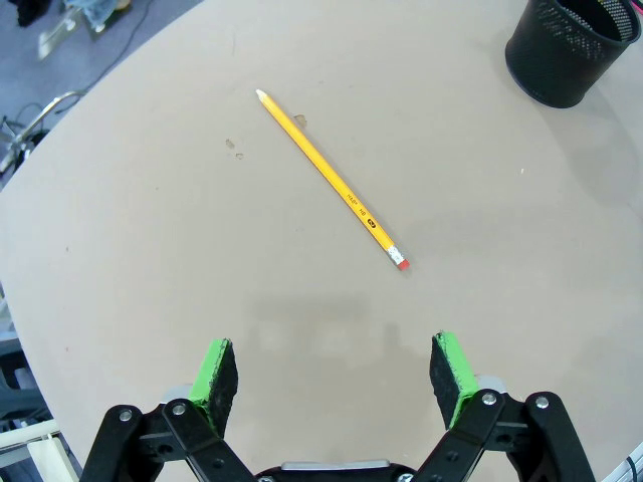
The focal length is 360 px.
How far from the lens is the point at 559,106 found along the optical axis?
0.776 ft

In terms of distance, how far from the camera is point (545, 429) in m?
0.076

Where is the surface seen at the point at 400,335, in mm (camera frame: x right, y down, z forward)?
(53, 60, 236)

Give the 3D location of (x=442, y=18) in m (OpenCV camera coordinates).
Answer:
(0.105, -0.197, 0.260)

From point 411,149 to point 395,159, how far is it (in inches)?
0.56

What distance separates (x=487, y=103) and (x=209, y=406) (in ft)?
0.886

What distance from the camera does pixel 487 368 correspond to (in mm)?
224

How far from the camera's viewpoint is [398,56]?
0.261 m

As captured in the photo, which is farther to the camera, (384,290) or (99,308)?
(99,308)

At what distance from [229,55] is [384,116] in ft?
0.486

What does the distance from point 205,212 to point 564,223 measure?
0.271m

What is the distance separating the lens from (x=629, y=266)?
0.214m

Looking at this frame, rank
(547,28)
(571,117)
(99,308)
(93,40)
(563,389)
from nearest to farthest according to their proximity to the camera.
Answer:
(547,28) → (563,389) → (571,117) → (99,308) → (93,40)

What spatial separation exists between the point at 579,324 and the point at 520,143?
0.143m

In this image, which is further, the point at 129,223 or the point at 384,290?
the point at 129,223

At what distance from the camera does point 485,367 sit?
225mm

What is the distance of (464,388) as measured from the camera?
10.4 centimetres

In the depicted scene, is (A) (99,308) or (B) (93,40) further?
(B) (93,40)

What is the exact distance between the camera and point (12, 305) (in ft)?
0.954

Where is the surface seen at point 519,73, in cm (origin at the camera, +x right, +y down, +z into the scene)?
(15.8, -13.7, 23.6)

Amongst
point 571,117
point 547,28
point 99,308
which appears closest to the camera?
point 547,28

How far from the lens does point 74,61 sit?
138.5 centimetres

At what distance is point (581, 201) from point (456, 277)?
0.395ft
